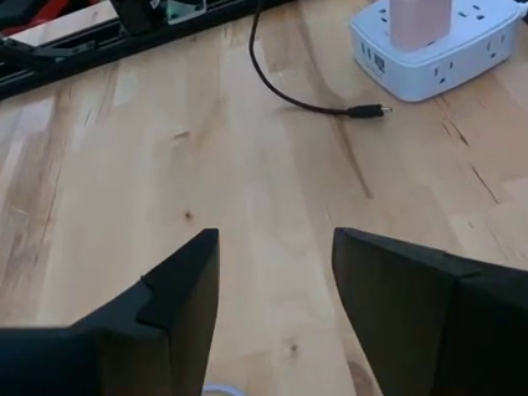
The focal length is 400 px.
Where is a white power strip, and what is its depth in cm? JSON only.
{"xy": [434, 41], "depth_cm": 31.1}
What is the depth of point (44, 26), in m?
0.646
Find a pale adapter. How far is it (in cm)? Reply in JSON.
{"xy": [421, 5], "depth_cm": 28.8}
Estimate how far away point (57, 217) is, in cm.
37.2
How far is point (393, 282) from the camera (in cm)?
7.5
